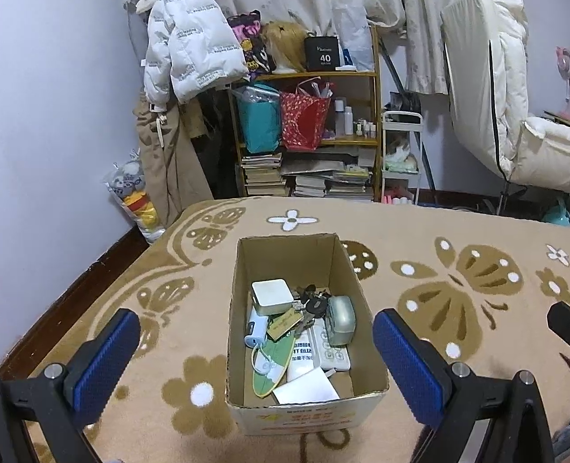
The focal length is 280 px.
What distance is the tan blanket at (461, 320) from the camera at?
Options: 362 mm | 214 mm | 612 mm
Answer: 362 mm
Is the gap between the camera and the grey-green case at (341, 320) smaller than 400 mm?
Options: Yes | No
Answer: Yes
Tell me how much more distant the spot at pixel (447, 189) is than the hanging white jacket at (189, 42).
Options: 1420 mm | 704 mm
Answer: 704 mm
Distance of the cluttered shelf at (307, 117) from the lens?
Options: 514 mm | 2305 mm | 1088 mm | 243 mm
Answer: 1088 mm
